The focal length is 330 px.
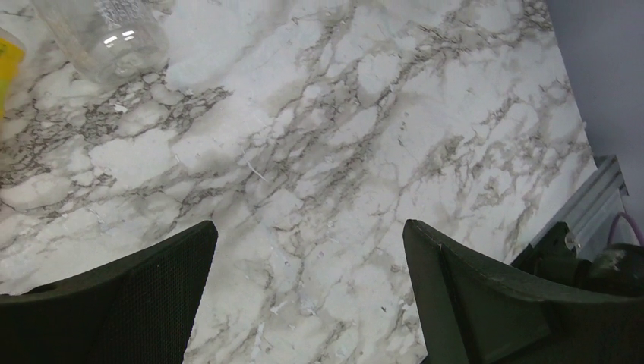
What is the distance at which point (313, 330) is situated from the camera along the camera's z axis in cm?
33.6

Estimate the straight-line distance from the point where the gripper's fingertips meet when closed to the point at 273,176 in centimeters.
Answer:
17.9

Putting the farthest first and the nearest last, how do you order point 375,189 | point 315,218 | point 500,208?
1. point 500,208
2. point 375,189
3. point 315,218

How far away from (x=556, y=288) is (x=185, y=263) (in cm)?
11.1

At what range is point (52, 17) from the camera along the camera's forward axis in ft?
0.794

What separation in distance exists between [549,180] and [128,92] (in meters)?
0.597

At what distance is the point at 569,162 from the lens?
56.5 cm

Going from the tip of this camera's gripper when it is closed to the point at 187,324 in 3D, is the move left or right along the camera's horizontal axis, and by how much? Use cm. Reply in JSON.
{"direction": "left", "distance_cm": 4.3}

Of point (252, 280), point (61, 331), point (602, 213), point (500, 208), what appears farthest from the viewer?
point (602, 213)

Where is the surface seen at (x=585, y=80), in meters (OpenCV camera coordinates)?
(0.466, -0.190, 0.582)

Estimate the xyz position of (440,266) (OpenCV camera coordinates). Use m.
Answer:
(0.037, 0.026, 0.106)

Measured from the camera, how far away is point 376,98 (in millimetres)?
379

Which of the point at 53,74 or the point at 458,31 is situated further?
the point at 458,31

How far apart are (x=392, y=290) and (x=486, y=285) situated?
1.065 feet

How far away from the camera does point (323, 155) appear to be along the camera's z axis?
34.6 centimetres

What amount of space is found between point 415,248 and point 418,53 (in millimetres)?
345

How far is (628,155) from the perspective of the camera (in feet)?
1.992

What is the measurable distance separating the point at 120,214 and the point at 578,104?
2.460 ft

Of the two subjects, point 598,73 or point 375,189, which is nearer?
point 375,189

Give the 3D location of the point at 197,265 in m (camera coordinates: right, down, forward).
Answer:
(-0.050, 0.031, 0.129)

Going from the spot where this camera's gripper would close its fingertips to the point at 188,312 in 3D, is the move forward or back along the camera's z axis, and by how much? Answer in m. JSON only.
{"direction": "back", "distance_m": 0.029}

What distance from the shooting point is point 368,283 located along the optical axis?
369mm

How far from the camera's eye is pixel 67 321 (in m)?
0.063

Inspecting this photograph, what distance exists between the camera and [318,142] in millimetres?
344

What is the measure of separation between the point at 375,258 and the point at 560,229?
37.0 cm

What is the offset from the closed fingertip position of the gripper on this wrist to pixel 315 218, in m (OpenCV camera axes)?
(-0.003, 0.014, 0.191)
